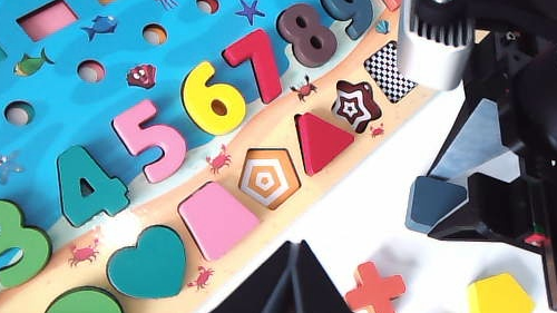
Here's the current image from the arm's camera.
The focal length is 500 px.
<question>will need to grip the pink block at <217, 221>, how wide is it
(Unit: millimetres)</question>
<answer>My estimate is 30 millimetres.</answer>
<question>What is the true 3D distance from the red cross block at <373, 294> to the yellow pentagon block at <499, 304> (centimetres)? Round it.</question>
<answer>My estimate is 8 centimetres.</answer>
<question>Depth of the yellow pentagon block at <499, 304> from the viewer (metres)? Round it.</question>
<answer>I'd say 0.30 metres.</answer>
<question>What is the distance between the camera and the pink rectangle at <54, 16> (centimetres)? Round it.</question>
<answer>28 centimetres, roughly.</answer>
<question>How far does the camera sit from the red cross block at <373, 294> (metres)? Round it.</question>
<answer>Looks like 0.29 metres.</answer>
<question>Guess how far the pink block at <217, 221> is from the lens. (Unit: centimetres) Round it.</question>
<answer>Around 28 centimetres.</answer>
